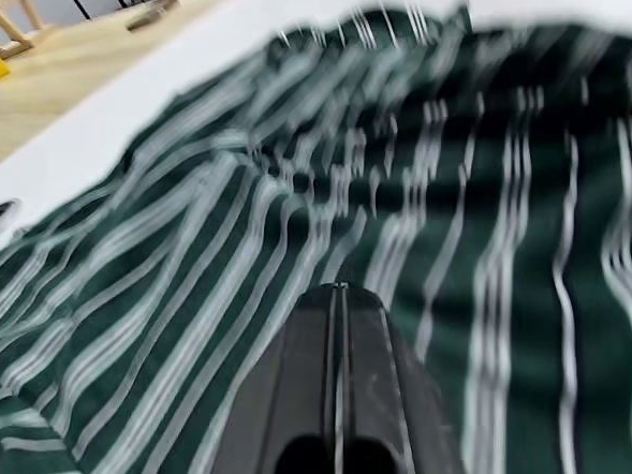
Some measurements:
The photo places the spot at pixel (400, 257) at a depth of 14 cm.
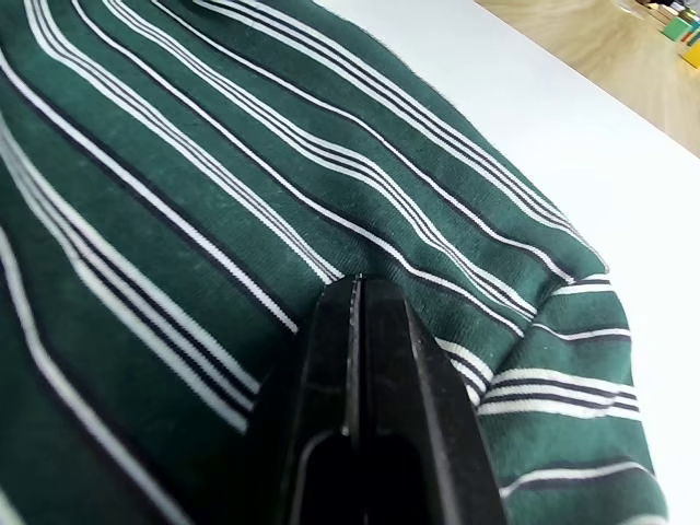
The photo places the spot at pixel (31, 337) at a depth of 9 cm.
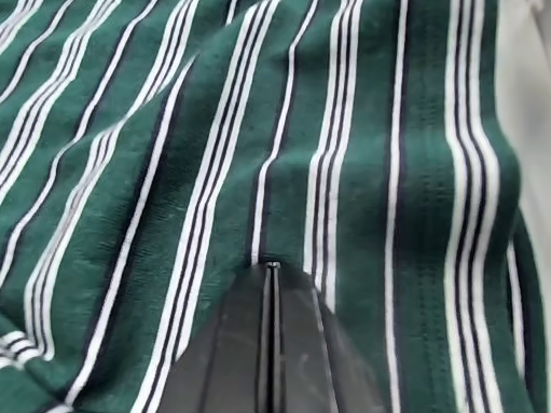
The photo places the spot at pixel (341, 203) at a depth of 9 cm.
